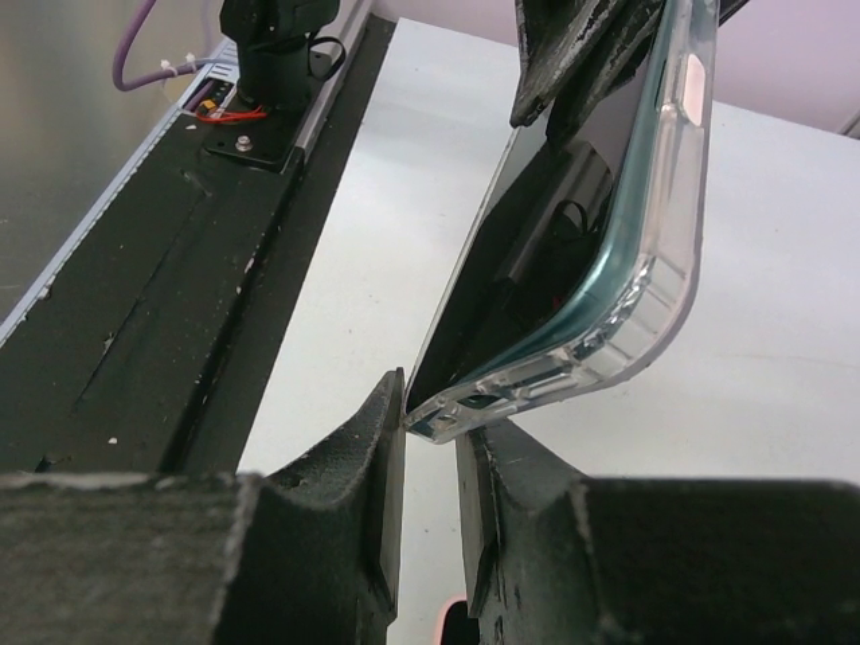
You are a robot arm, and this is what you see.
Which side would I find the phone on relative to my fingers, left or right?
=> right
